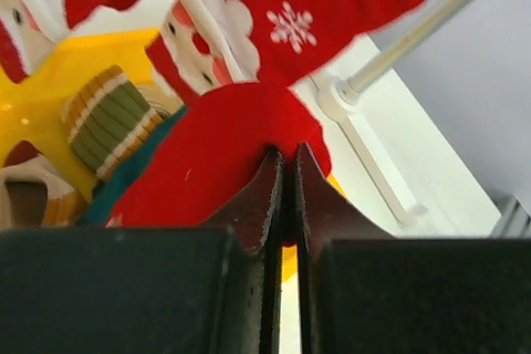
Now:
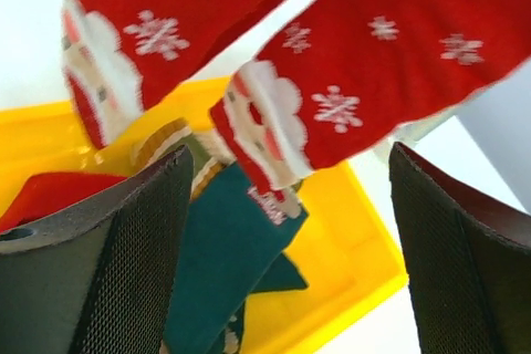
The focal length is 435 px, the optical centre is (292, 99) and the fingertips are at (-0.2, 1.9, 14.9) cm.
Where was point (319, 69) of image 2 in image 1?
out of view
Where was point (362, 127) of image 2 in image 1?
[317, 45]
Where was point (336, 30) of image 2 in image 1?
out of view
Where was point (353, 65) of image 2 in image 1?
out of view
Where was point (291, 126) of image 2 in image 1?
[243, 50]
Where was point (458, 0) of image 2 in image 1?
out of view
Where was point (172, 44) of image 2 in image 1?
out of view
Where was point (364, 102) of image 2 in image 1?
[319, 18]
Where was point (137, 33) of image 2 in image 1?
out of view
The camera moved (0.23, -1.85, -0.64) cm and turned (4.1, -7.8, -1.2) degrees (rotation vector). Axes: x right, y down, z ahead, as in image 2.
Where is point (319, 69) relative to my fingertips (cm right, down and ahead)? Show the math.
Match in image 1: out of view, so can't triangulate
Estimated depth ≈ 21.5 cm
Right of the camera = (x - centre x) · depth / focal length = (319 - 292) · 21.5 / 435 = 1.3 cm
Down from the camera = (y - centre y) · depth / focal length = (69 - 99) · 21.5 / 435 = -1.5 cm
From the fingertips = (right, down, depth) - fingertips = (1.3, -1.5, 21.5) - (-0.2, 1.9, 14.9) = (1.5, -3.4, 6.6) cm
Would the fingertips close on that exact spot? no
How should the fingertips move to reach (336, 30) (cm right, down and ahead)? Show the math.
Match in image 1: out of view, so can't triangulate
Estimated depth ≈ 20.5 cm
Right of the camera = (x - centre x) · depth / focal length = (336 - 292) · 20.5 / 435 = 2.1 cm
Down from the camera = (y - centre y) · depth / focal length = (30 - 99) · 20.5 / 435 = -3.3 cm
From the fingertips = (right, down, depth) - fingertips = (2.1, -3.3, 20.5) - (-0.2, 1.9, 14.9) = (2.3, -5.2, 5.6) cm
Would the fingertips close on that exact spot? no
